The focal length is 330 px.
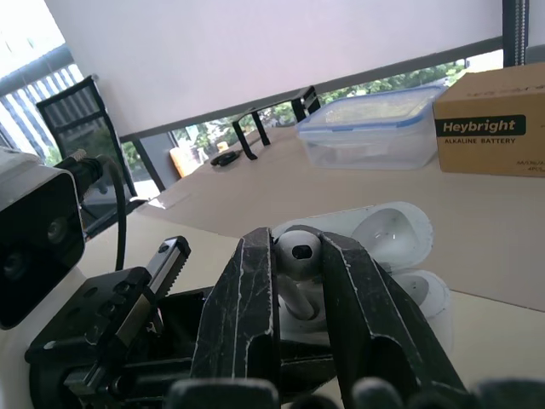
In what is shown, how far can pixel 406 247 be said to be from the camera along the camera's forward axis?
0.099 metres

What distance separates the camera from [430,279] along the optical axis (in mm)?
98

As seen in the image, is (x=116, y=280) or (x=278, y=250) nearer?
(x=278, y=250)

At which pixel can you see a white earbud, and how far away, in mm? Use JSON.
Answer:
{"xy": [297, 249], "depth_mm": 92}

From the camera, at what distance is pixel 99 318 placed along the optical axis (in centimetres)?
11.5

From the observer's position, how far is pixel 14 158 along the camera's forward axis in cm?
11.4

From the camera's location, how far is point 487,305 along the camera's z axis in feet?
0.767

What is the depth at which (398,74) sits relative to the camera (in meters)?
0.707

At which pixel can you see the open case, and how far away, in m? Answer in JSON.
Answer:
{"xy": [422, 292], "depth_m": 0.097}

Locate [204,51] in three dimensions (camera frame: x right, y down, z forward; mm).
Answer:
(-188, -415, 892)

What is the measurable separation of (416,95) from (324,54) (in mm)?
398

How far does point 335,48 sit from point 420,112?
1.454 ft

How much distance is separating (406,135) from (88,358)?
36.7cm

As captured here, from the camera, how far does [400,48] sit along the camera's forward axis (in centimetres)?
68.4

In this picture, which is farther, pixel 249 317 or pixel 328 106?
pixel 328 106

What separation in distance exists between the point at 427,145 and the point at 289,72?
1.719 ft

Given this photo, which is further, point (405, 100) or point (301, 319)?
point (405, 100)

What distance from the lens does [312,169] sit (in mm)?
539

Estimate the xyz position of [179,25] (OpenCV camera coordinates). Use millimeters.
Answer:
(-258, -489, 894)
